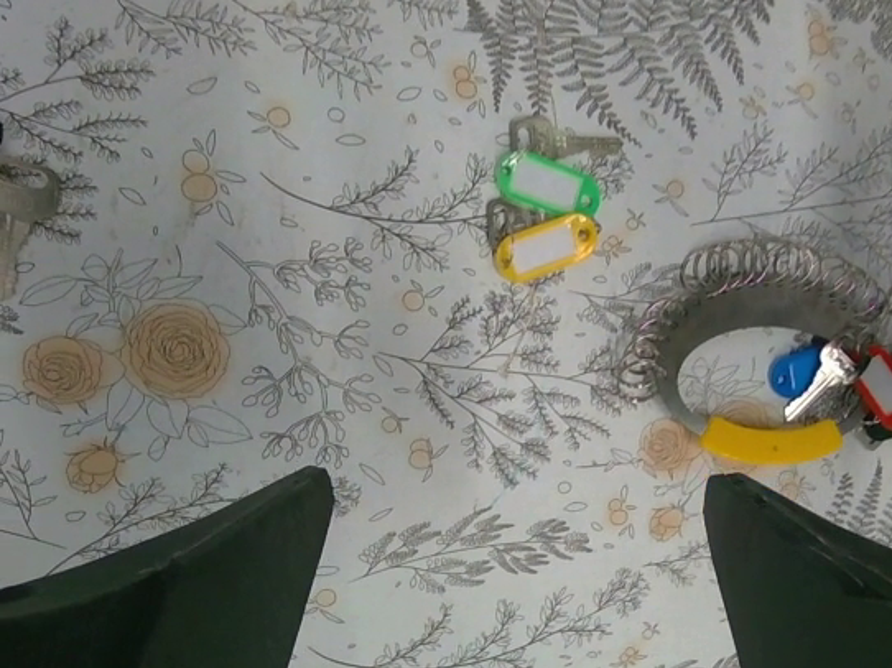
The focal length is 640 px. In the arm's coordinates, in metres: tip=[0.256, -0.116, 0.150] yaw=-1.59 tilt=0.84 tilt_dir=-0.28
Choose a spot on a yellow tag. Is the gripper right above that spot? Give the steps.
Yellow tag: at (553, 245)
Where the gripper would land: (432, 423)
Error right in the picture ≈ 0.055 m
Error up in the picture ≈ 0.078 m
Picture right, in the arm's axes = (cos(yaw), sin(yaw)) = (cos(-1.59), sin(-1.59)) = (-0.019, -1.000)
Picture up, in the arm's axes = (-sin(yaw), cos(yaw)) = (1.000, -0.019)
Move = error right * picture right + error up * picture up = 0.055 * (-0.019, -1.000) + 0.078 * (1.000, -0.019) = (0.077, -0.056) m
New position = tip + move = (0.256, -0.116) + (0.077, -0.056) = (0.333, -0.172) m
Distance to move = sqrt(0.077^2 + (-0.056)^2) = 0.095 m
Lined up (within 0.02 m)? 0.095 >= 0.02, so no
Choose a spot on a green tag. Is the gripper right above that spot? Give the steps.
Green tag: at (535, 181)
Where the gripper would land: (432, 423)
Error right in the picture ≈ 0.046 m
Error up in the picture ≈ 0.106 m
Picture right, in the arm's axes = (cos(yaw), sin(yaw)) = (cos(-1.59), sin(-1.59)) = (-0.019, -1.000)
Picture up, in the arm's axes = (-sin(yaw), cos(yaw)) = (1.000, -0.019)
Move = error right * picture right + error up * picture up = 0.046 * (-0.019, -1.000) + 0.106 * (1.000, -0.019) = (0.105, -0.048) m
New position = tip + move = (0.256, -0.116) + (0.105, -0.048) = (0.361, -0.164) m
Distance to move = sqrt(0.105^2 + (-0.048)^2) = 0.115 m
Lined up (within 0.02 m)? 0.115 >= 0.02, so no
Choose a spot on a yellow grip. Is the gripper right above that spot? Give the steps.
Yellow grip: at (802, 443)
Where the gripper would land: (432, 423)
Error right in the picture ≈ 0.182 m
Error up in the picture ≈ -0.015 m
Picture right, in the arm's axes = (cos(yaw), sin(yaw)) = (cos(-1.59), sin(-1.59)) = (-0.019, -1.000)
Picture up, in the arm's axes = (-sin(yaw), cos(yaw)) = (1.000, -0.019)
Move = error right * picture right + error up * picture up = 0.182 * (-0.019, -1.000) + (-0.015) * (1.000, -0.019) = (-0.018, -0.182) m
New position = tip + move = (0.256, -0.116) + (-0.018, -0.182) = (0.238, -0.298) m
Distance to move = sqrt((-0.018)^2 + (-0.182)^2) = 0.183 m
Lined up (within 0.02 m)? 0.183 >= 0.02, so no
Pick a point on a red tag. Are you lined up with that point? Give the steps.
Red tag: at (886, 390)
Where the gripper would land: (432, 423)
Error right in the picture ≈ 0.230 m
Error up in the picture ≈ 0.011 m
Picture right, in the arm's axes = (cos(yaw), sin(yaw)) = (cos(-1.59), sin(-1.59)) = (-0.019, -1.000)
Picture up, in the arm's axes = (-sin(yaw), cos(yaw)) = (1.000, -0.019)
Move = error right * picture right + error up * picture up = 0.230 * (-0.019, -1.000) + 0.011 * (1.000, -0.019) = (0.007, -0.230) m
New position = tip + move = (0.256, -0.116) + (0.007, -0.230) = (0.263, -0.346) m
Distance to move = sqrt(0.007^2 + (-0.230)^2) = 0.230 m
Lined up (within 0.02 m)? 0.230 >= 0.02, so no
